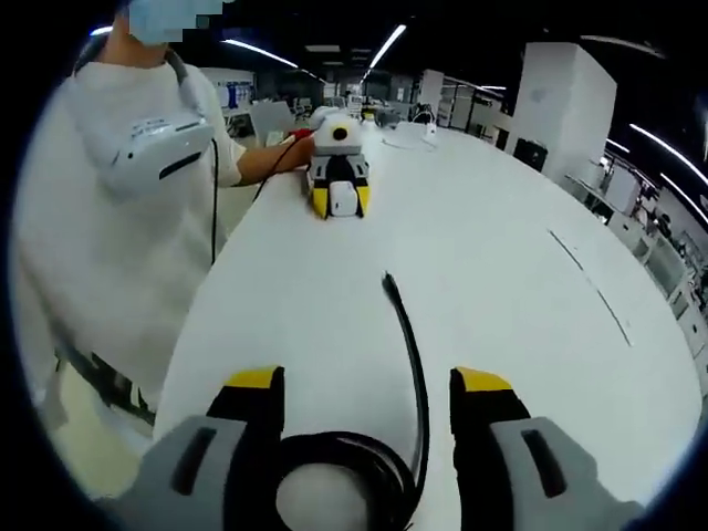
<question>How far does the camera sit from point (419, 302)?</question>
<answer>I'd say 21 centimeters.</answer>
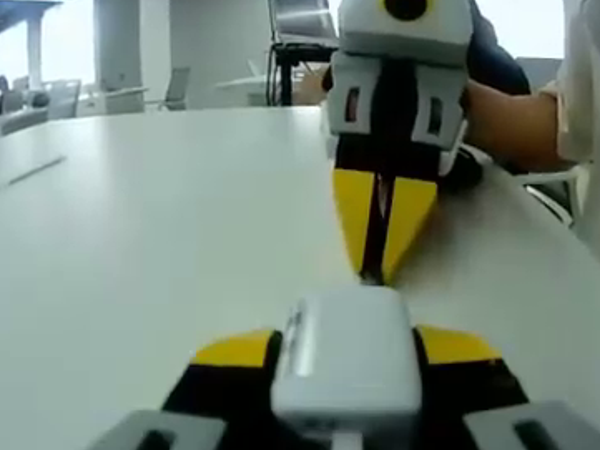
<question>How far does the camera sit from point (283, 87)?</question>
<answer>I'd say 98 centimeters.</answer>
